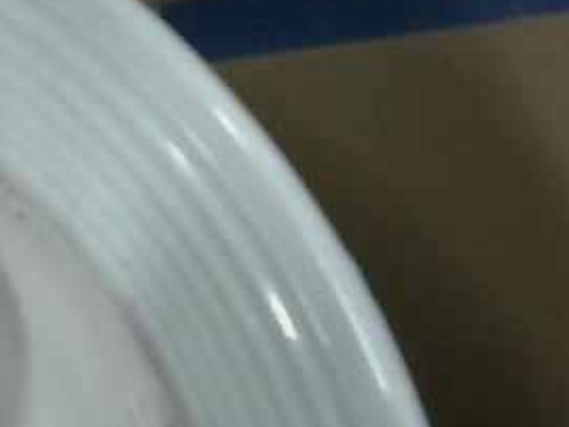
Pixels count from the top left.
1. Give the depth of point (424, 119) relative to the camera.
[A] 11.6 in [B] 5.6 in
[B] 5.6 in
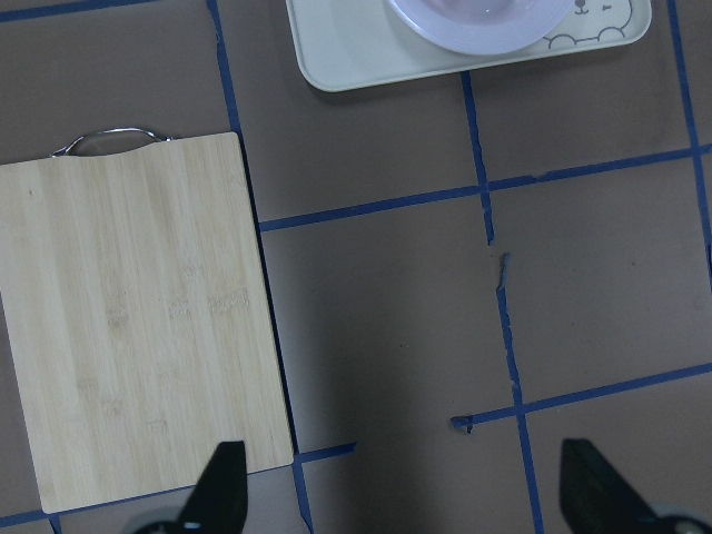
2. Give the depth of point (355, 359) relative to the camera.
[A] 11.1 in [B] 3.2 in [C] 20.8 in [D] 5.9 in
[C] 20.8 in
